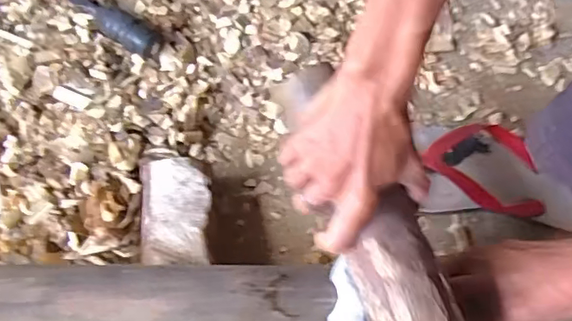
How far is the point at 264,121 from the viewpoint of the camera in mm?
577

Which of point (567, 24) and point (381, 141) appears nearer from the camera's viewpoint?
point (381, 141)

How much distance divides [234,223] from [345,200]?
196mm

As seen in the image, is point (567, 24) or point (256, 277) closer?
point (256, 277)

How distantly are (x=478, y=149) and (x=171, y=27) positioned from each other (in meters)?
0.365

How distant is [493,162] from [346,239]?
0.254m

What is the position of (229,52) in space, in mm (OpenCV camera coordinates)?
(-65, -125, 609)

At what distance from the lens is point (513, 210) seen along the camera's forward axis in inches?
21.05

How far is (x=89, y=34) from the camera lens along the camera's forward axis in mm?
604

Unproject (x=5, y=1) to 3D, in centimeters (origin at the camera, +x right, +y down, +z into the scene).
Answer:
(-33.9, -19.3, 62.2)

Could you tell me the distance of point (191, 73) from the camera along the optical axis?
59.0cm

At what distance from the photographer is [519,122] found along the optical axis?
582 mm

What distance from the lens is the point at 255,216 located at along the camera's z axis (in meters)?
0.546

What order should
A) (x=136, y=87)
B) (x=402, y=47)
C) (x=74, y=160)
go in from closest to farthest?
(x=402, y=47)
(x=74, y=160)
(x=136, y=87)

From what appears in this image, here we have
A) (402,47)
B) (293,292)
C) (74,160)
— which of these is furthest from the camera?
(74,160)

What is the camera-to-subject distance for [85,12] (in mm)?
612

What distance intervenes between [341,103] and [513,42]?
342 millimetres

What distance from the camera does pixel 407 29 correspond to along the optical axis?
32.8 cm

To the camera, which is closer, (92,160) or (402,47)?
(402,47)

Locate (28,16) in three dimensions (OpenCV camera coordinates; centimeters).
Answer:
(-30.9, -17.3, 61.9)

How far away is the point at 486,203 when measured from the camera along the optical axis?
0.523 m

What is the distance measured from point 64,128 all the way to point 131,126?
0.249 ft

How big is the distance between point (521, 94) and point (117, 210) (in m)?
0.446
